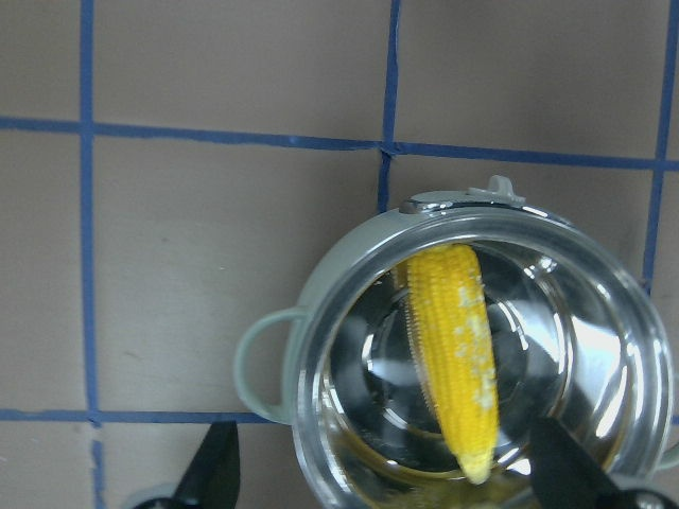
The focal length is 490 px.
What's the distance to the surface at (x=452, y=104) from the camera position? about 43.4 cm
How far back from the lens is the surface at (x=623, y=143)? about 44.9 cm
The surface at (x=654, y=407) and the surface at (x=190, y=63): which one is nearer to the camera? the surface at (x=654, y=407)
